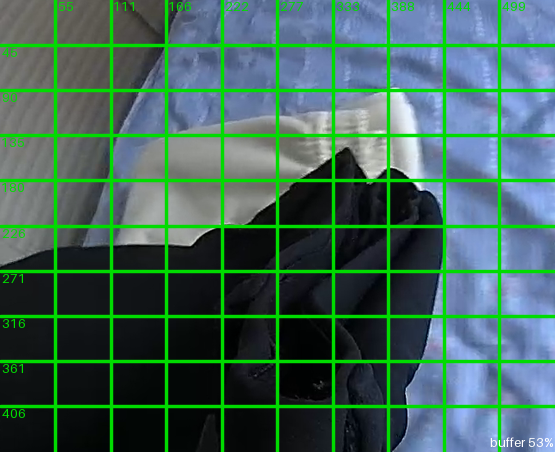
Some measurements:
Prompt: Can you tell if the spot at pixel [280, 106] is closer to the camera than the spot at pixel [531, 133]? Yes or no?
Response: No.

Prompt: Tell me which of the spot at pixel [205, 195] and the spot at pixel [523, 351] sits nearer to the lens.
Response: The spot at pixel [523, 351].

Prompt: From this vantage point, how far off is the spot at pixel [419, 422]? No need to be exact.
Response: 38 cm.

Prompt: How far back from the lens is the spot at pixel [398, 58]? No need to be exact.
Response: 56 cm.

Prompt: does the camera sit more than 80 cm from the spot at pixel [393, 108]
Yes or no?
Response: No.

